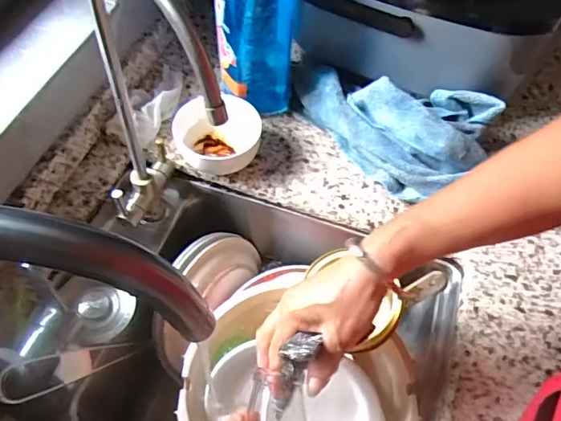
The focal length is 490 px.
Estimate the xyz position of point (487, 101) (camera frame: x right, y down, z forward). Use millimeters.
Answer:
(246, -129, 584)

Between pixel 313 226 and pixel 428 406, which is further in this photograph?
pixel 313 226

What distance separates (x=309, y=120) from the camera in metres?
0.662

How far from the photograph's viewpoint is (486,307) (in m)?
0.525

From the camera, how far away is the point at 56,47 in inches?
22.29

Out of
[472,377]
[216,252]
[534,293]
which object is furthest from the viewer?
[216,252]

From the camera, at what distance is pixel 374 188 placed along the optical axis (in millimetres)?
603

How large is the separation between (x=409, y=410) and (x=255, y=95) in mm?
411

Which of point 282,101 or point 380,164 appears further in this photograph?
point 282,101

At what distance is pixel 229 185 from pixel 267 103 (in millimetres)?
129

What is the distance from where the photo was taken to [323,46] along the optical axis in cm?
65.2

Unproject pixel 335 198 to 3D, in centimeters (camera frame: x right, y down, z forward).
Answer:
(6.6, -1.4, 59.5)

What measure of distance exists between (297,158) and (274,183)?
5.0 cm

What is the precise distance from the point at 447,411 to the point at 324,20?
1.521ft

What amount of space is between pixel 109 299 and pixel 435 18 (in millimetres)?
473

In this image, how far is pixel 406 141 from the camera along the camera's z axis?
22.29 inches

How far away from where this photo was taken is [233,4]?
0.513 metres

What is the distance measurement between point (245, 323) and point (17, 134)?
0.321 m

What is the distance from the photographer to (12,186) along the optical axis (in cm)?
52.8

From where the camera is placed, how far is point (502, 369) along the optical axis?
1.605 ft

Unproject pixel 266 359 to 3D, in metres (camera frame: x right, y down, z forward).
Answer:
(-0.011, 0.125, 0.412)

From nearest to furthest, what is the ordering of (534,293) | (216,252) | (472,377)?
(472,377) → (534,293) → (216,252)

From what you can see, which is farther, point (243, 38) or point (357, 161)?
point (357, 161)
